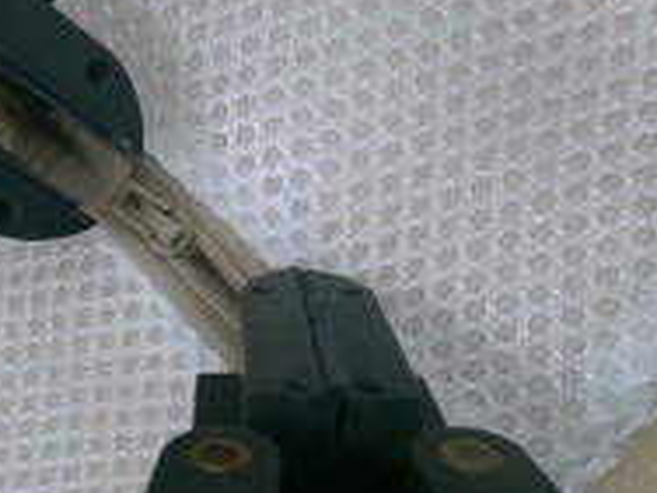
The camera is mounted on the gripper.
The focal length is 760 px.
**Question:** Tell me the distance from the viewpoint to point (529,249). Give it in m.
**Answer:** Somewhere near 0.109 meters.

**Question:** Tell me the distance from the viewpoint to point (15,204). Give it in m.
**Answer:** Somewhere near 0.096 meters.

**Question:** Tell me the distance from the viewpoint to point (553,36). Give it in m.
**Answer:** Somewhere near 0.112 meters.

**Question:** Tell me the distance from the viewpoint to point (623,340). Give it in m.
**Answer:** Somewhere near 0.107 meters.

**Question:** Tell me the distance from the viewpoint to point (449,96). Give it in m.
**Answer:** Somewhere near 0.113 meters.

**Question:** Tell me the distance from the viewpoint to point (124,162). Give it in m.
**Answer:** Somewhere near 0.115 meters.

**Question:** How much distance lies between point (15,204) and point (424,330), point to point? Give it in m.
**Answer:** Roughly 0.059 meters.

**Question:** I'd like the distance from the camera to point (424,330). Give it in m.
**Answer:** About 0.111 meters.

